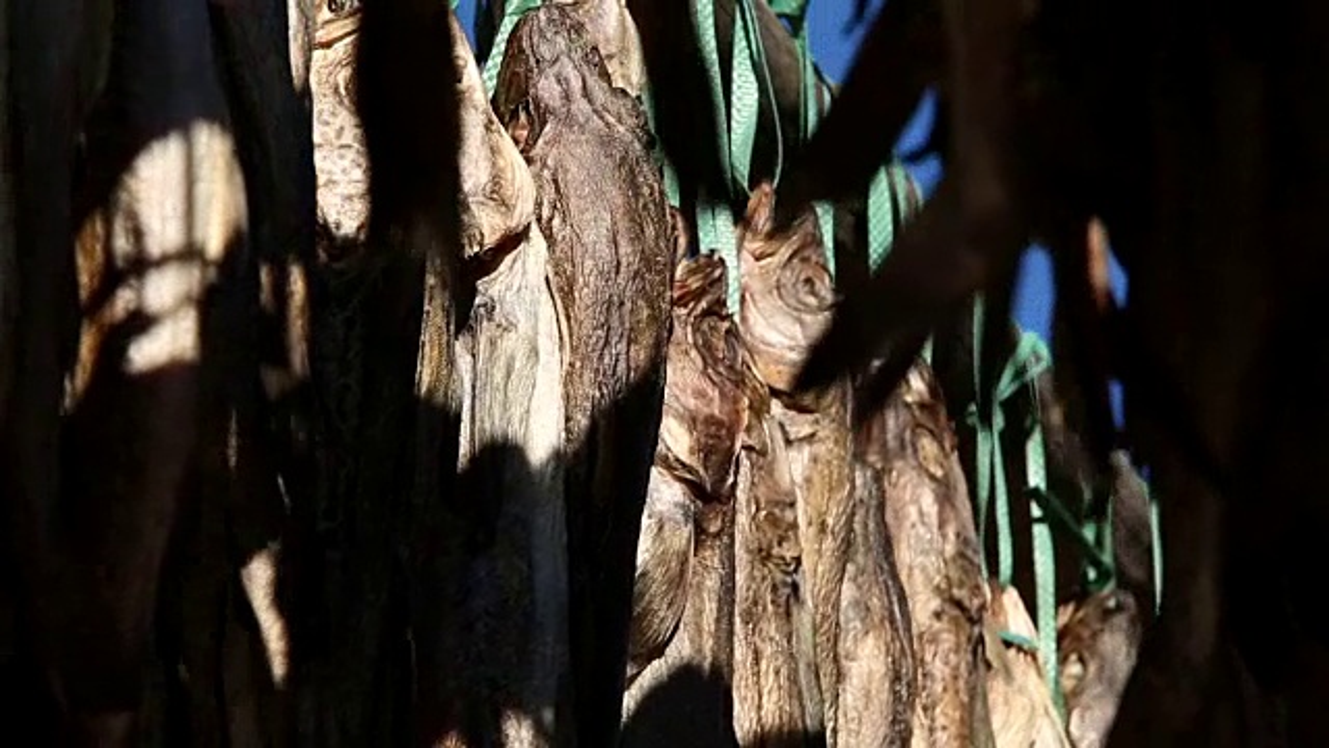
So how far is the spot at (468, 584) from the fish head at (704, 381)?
0.44 m
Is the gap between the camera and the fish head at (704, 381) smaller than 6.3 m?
Yes
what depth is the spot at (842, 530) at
3.14 m
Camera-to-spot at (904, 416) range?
3.51 m
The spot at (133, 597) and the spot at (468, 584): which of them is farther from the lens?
The spot at (468, 584)
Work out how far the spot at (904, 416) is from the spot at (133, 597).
1.54 m
